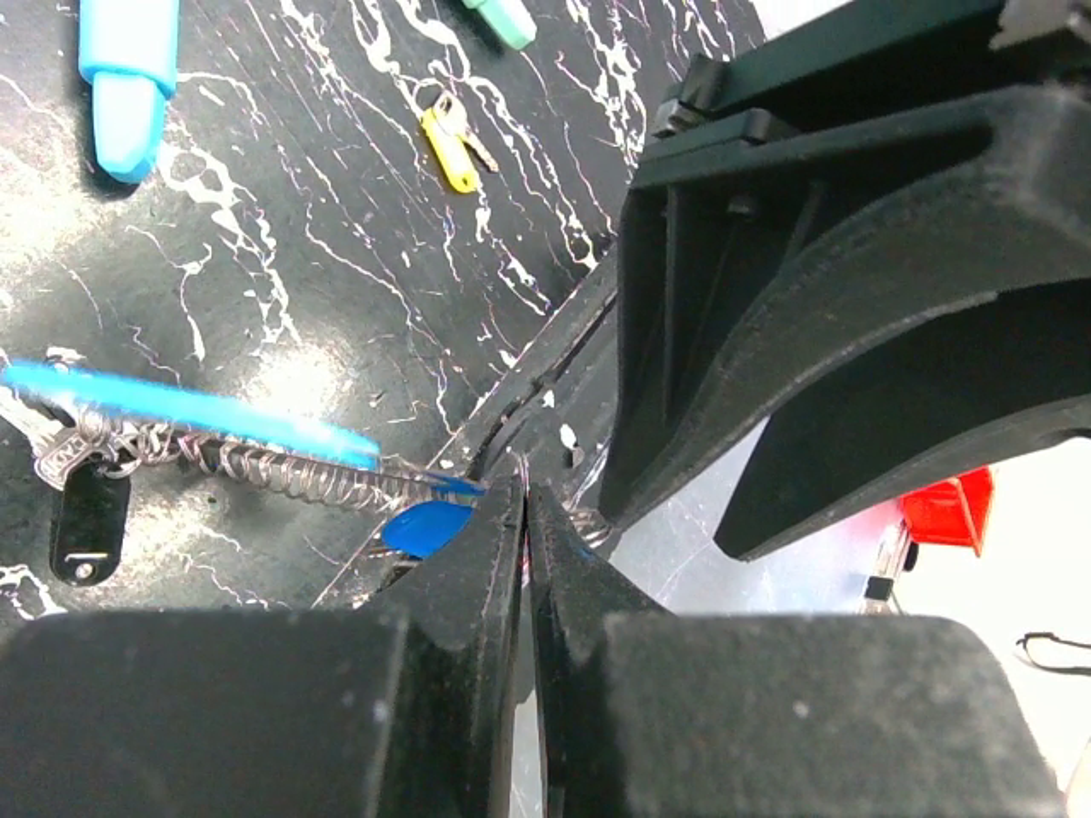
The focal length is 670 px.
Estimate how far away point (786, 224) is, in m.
0.119
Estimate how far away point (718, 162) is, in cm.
11.4
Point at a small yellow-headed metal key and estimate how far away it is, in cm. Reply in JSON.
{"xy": [445, 123], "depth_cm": 37.4}
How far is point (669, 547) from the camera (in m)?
0.510
